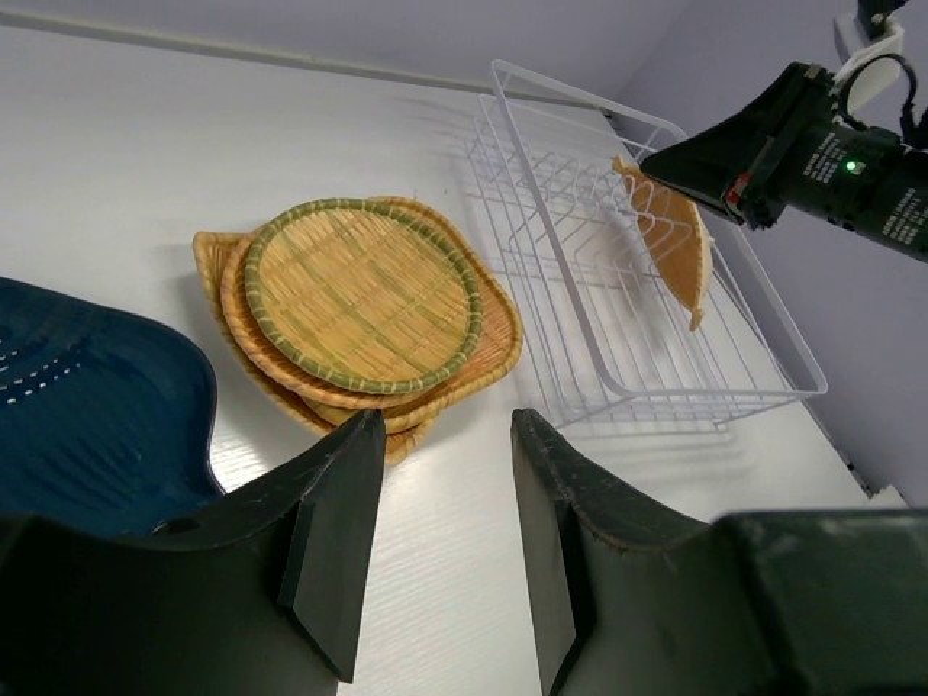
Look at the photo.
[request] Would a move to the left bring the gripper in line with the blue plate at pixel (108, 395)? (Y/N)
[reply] Y.
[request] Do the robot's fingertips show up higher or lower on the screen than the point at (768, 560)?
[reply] In the image, the robot's fingertips appear higher than the point at (768, 560).
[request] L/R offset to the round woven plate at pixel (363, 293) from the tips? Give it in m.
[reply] 0.073 metres to the left, more or less.
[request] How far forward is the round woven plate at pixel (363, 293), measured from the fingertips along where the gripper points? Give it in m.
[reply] 0.228 metres.
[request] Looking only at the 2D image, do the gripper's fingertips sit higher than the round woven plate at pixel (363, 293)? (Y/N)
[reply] N.
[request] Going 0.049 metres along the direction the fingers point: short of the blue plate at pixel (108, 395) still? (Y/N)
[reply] Y.
